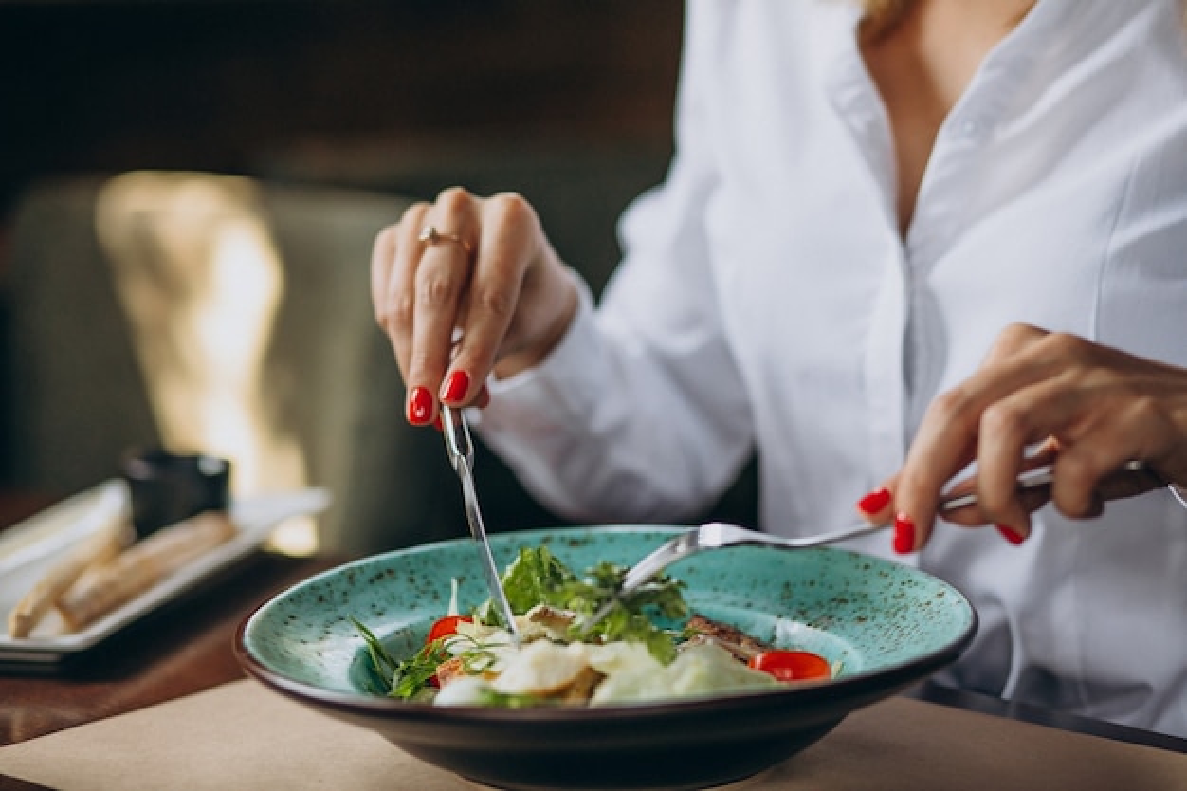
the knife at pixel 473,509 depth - 83.2 centimeters.
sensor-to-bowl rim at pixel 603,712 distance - 65.0 centimeters.
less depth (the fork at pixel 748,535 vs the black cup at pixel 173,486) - The fork.
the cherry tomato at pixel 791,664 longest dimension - 2.9 centimeters.
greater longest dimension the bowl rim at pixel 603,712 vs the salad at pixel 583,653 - The bowl rim.
